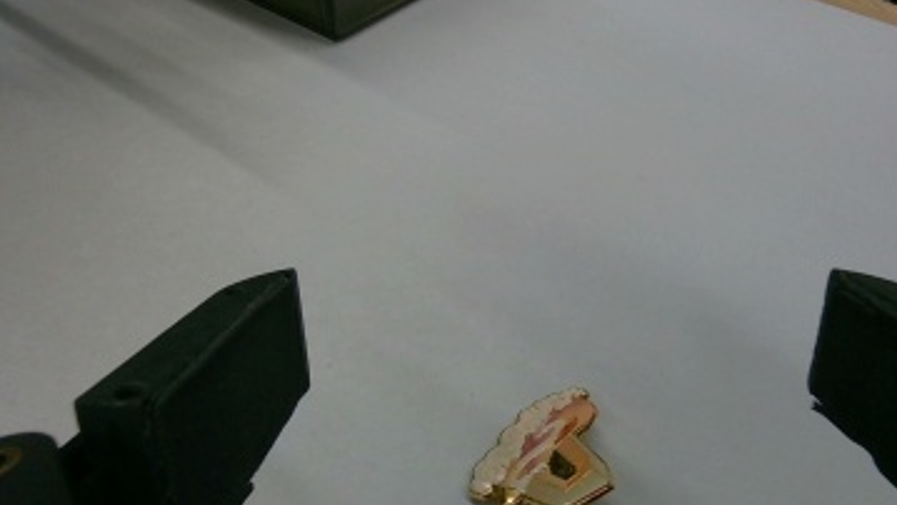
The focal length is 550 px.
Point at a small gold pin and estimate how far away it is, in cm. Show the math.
Location: (540, 471)
Endpoints: (473, 473), (585, 447)
Size in the image = sqrt((585 - 473)**2 + (473 - 447)**2) = 115 px
True size ~ 2.7 cm
Depth = focal length * true size / size in the image = 550 * 2.7 / 115 = 12.9 cm
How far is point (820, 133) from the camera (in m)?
0.24
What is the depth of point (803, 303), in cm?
17.7
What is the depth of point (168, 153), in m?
0.19
